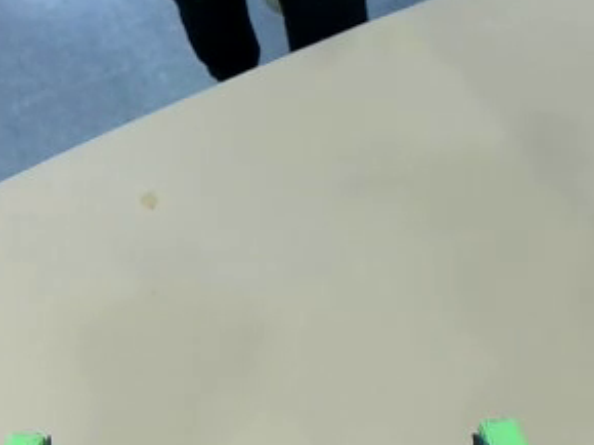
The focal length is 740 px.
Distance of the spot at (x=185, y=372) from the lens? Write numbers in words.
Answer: Sixty-eight centimetres.
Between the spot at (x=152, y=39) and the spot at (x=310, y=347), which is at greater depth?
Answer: The spot at (x=152, y=39).
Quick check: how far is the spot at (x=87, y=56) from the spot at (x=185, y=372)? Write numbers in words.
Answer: One hundred fifty-one centimetres.
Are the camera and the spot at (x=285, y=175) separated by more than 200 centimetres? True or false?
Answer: False.
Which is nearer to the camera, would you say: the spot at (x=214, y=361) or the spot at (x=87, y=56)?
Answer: The spot at (x=214, y=361).
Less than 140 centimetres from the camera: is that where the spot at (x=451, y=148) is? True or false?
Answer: True.
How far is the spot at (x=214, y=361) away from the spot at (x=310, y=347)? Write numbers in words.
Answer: Nine centimetres.
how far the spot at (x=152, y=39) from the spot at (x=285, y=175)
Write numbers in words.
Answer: One hundred thirty-six centimetres.
